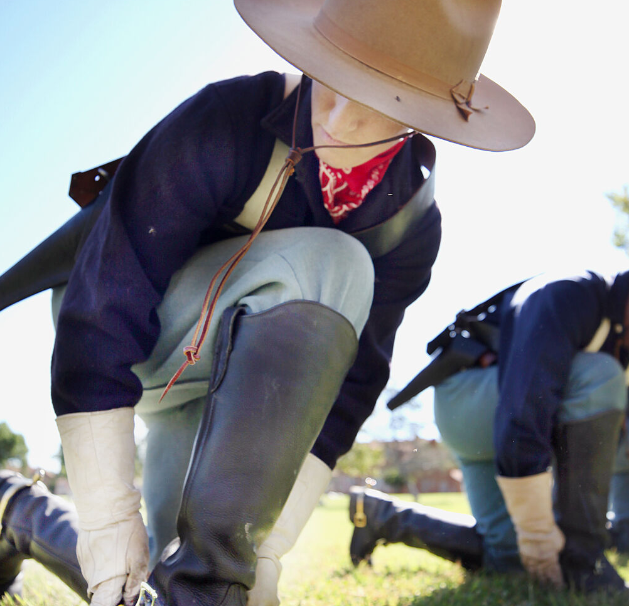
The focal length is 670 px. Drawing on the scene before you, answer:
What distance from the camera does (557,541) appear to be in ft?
8.24

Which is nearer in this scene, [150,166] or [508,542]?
[150,166]

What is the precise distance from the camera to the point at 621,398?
269cm

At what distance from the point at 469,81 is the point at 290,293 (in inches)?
24.5

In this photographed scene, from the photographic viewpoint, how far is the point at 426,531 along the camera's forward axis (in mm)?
2937

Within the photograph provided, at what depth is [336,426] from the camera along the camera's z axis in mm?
1682

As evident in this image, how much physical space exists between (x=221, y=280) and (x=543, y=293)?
178cm

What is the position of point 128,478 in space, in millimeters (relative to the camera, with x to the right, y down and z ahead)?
(-372, 350, 1299)

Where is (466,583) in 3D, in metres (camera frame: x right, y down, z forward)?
(0.59, 1.09, 2.55)

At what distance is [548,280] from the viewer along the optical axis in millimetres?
2835

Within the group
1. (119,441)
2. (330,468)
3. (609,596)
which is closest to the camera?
(119,441)

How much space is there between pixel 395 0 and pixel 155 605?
4.12ft

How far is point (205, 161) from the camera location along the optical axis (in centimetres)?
146

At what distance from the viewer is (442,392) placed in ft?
10.8

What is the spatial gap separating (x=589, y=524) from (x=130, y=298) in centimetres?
207

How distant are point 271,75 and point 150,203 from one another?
447mm

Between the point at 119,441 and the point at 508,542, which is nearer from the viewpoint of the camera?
the point at 119,441

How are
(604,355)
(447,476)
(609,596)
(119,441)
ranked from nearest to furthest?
(119,441), (609,596), (604,355), (447,476)

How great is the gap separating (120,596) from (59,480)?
2962cm

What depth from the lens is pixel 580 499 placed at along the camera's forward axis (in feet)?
8.50

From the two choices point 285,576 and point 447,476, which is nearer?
point 285,576

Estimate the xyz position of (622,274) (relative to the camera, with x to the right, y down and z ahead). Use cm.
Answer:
(144, -13, 318)

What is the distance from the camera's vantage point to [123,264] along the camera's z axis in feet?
4.47
